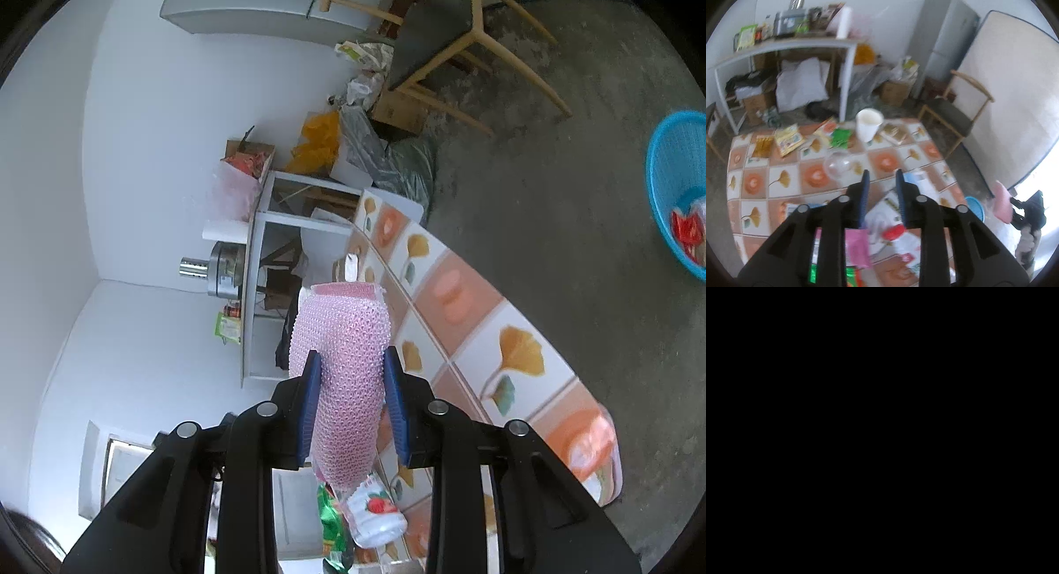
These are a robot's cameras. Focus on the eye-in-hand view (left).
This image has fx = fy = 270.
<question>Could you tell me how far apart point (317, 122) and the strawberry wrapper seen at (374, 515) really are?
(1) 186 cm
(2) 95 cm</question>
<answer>1</answer>
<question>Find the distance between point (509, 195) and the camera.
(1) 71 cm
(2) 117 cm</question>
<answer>1</answer>
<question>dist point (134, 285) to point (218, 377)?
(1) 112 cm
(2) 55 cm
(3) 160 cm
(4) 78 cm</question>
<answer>3</answer>
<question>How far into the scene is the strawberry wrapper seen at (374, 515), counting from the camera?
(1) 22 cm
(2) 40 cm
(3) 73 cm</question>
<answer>1</answer>
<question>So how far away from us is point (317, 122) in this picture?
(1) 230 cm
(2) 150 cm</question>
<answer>2</answer>
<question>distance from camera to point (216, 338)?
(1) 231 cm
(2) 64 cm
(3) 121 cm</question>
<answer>1</answer>
